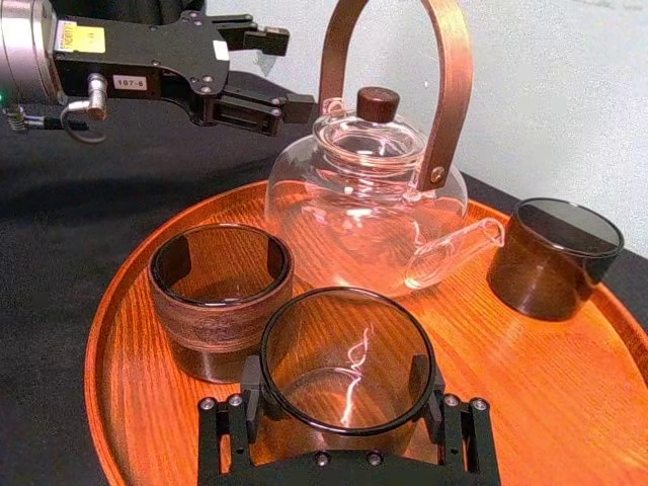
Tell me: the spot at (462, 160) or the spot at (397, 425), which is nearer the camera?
spot at (397, 425)
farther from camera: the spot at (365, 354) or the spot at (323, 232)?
spot at (323, 232)
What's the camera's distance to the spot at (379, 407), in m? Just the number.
0.186
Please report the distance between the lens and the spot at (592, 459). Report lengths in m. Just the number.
0.193
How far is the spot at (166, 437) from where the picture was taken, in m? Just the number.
0.184
